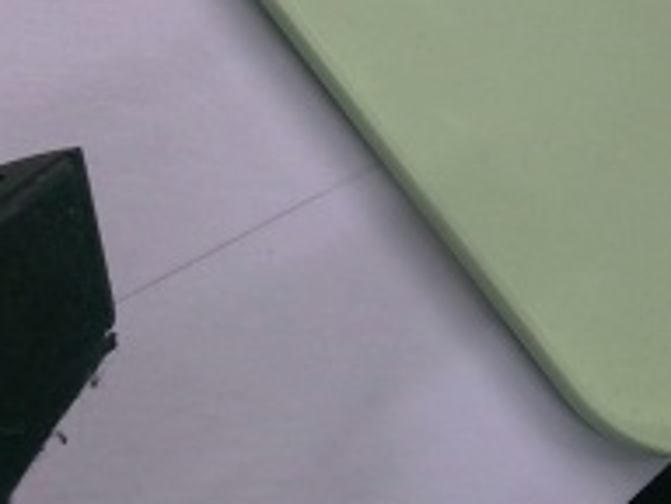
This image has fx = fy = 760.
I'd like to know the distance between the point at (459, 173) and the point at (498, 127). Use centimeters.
~2.1 centimetres
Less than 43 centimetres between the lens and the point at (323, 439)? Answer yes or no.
Yes
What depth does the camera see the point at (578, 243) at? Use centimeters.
~20.0 centimetres
